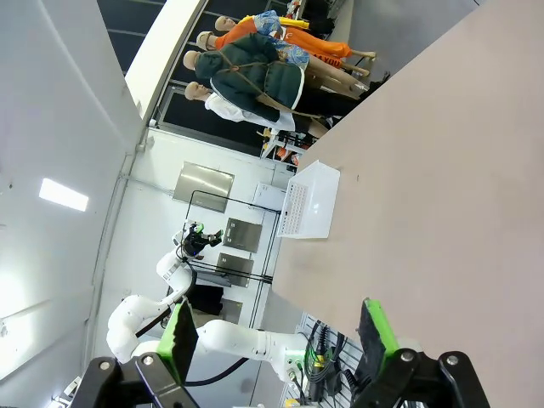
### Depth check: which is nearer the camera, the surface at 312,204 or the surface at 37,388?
surface at 312,204

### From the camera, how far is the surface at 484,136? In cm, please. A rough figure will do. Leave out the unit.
35

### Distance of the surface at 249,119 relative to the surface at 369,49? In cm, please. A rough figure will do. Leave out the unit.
173

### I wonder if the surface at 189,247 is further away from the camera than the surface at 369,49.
no

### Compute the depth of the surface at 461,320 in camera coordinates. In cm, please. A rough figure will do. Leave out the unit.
32

